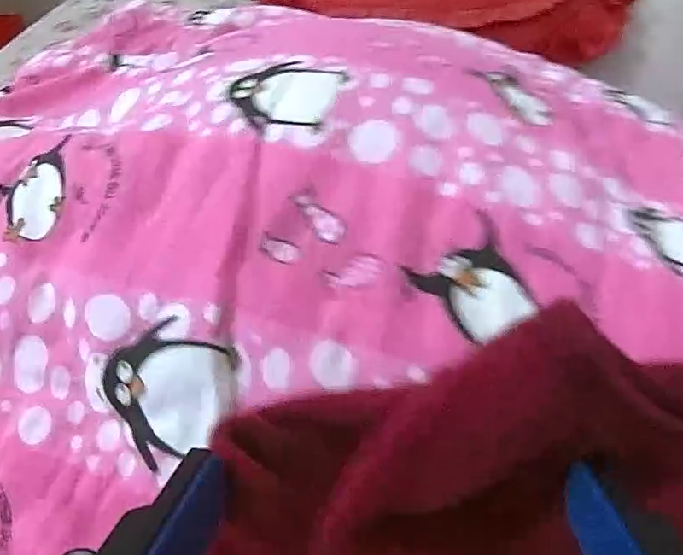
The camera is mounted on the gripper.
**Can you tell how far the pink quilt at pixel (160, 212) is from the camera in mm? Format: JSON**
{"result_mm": 182}

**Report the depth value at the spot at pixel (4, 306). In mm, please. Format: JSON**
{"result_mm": 172}

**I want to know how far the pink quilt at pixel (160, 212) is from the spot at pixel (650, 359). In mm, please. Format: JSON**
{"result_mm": 184}

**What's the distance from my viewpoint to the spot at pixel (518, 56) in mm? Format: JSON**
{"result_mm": 303}

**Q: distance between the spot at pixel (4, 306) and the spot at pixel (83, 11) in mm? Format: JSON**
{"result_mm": 506}

